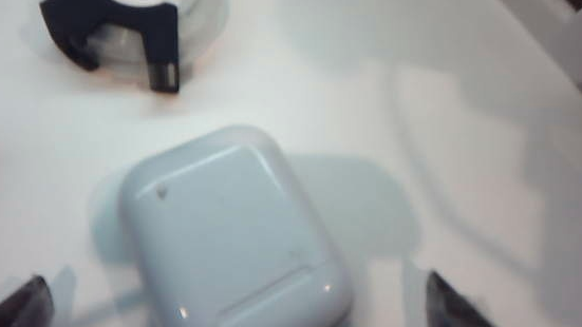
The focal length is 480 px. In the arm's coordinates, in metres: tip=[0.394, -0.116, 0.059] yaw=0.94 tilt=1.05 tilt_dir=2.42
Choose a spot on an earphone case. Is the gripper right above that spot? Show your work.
Earphone case: at (232, 247)
Where the gripper would land: (234, 296)
Gap right in the image ≈ -0.001 m
Gap up in the image ≈ 0.009 m
Image right, in the arm's axes = (cos(yaw), sin(yaw)) = (cos(0.94), sin(0.94)) = (0.590, 0.808)
Image up, in the arm's axes = (-sin(yaw), cos(yaw)) = (-0.808, 0.590)
Move = gap right × image right + gap up × image up = -0.001 × (0.590, 0.808) + 0.009 × (-0.808, 0.590) = (-0.008, 0.005) m
Target = tip + move = (0.394, -0.116) + (-0.008, 0.005) = (0.386, -0.111) m
Distance to move = √((-0.008)² + 0.005²) = 0.009 m
Lined up (within 0.02 m)? 0.009 < 0.02, so yes
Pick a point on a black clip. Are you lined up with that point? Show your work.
Black clip: at (135, 19)
Where the gripper would land: (234, 296)
Gap right in the image ≈ -0.032 m
Gap up in the image ≈ 0.069 m
Image right, in the arm's axes = (cos(yaw), sin(yaw)) = (cos(0.94), sin(0.94)) = (0.590, 0.808)
Image up, in the arm's axes = (-sin(yaw), cos(yaw)) = (-0.808, 0.590)
Move = gap right × image right + gap up × image up = -0.032 × (0.590, 0.808) + 0.069 × (-0.808, 0.590) = (-0.075, 0.015) m
Target = tip + move = (0.394, -0.116) + (-0.075, 0.015) = (0.319, -0.101) m
Distance to move = √((-0.075)² + 0.015²) = 0.076 m
Lined up (within 0.02 m)? 0.076 ≥ 0.02, so no
